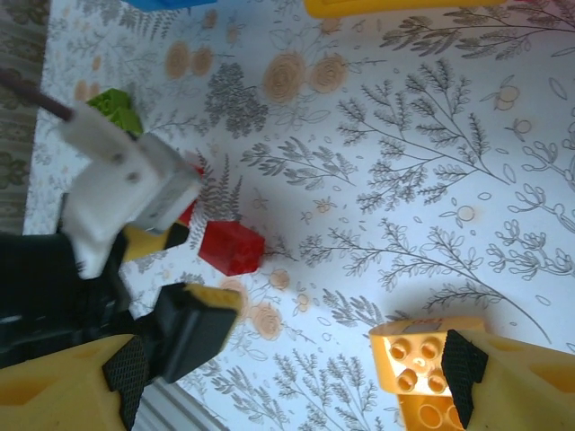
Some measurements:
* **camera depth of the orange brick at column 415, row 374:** 18.2 centimeters
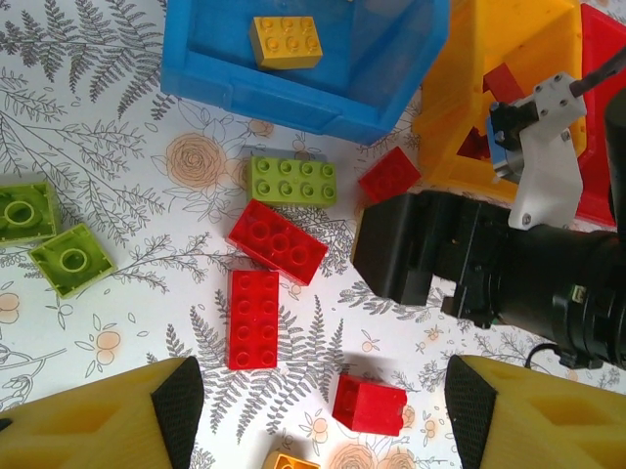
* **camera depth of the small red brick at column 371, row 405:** 25.8 centimeters
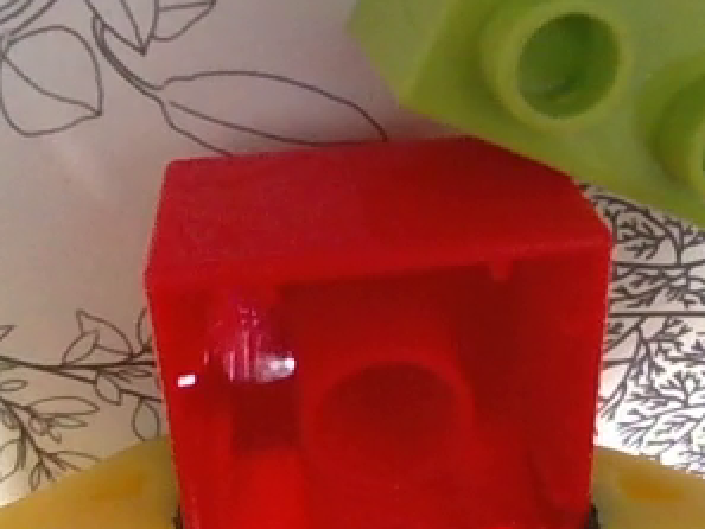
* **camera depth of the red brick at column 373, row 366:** 6.9 centimeters
